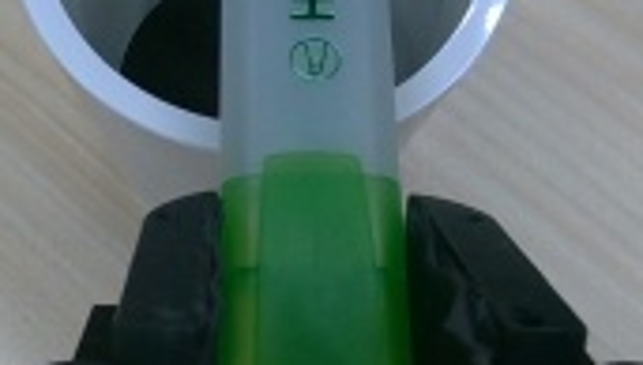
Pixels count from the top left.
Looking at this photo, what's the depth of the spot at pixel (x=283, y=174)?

97 millimetres

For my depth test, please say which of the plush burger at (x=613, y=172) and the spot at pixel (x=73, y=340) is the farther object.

Plush burger not visible

